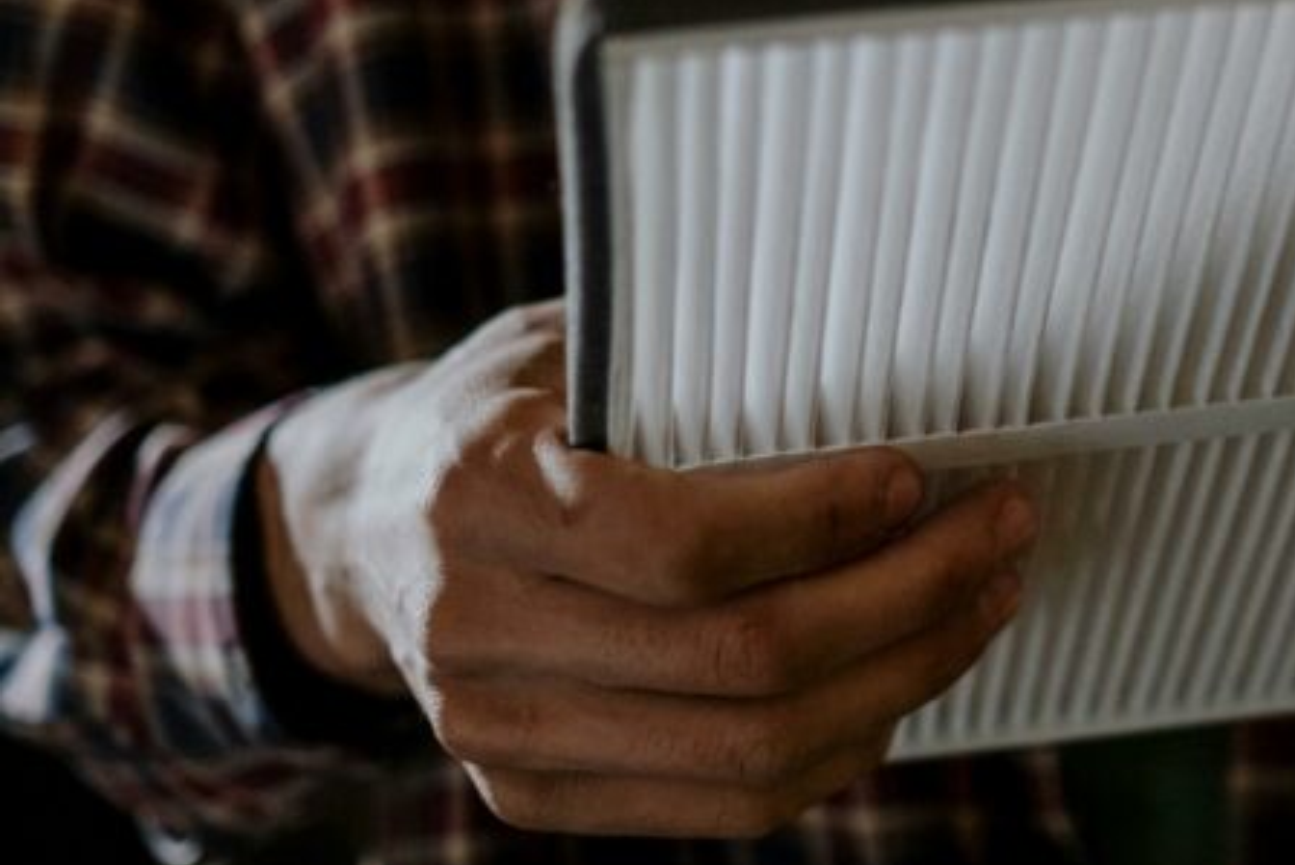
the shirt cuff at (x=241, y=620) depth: 102 centimeters.
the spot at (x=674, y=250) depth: 79 centimeters.
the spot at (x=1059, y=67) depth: 78 centimeters.
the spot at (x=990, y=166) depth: 80 centimeters.
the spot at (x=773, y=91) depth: 77 centimeters.
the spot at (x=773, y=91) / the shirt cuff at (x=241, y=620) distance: 31 centimeters.
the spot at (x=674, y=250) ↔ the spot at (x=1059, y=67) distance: 8 centimeters.
